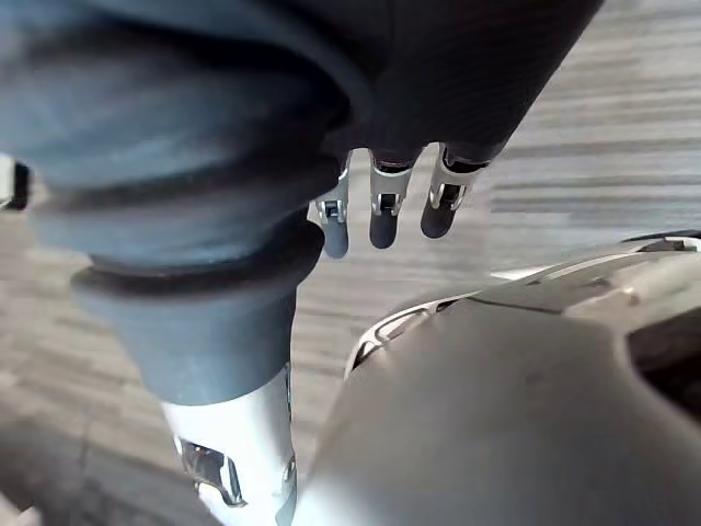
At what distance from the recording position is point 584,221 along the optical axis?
46.6 centimetres

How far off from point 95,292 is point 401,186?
151 millimetres

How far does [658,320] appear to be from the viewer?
137 millimetres

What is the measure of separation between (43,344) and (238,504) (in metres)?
1.044

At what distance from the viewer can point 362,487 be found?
8.3 cm

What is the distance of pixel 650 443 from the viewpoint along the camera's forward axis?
0.086 metres

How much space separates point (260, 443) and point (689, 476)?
0.103m

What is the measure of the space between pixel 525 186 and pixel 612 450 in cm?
48.9

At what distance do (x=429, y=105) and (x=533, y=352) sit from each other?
91 millimetres

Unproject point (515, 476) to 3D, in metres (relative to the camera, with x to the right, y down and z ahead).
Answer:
(0.042, 0.049, 0.081)

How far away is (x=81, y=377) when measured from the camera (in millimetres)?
777

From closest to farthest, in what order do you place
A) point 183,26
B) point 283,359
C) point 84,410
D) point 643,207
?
point 183,26
point 283,359
point 643,207
point 84,410

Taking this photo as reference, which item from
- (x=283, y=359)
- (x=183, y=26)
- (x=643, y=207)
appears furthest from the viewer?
(x=643, y=207)

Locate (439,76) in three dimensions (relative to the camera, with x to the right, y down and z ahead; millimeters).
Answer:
(21, -43, 72)

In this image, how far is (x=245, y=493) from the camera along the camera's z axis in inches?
3.18

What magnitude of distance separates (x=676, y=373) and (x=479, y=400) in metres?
0.088

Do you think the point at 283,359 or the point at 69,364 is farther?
the point at 69,364

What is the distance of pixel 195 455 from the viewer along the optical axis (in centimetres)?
7.3

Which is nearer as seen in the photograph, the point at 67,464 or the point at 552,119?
the point at 552,119

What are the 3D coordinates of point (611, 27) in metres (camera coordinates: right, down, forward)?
(0.395, -0.363, 0.475)

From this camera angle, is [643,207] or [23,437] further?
[23,437]

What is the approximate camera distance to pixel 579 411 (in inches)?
3.80

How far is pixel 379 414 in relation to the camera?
0.105 m
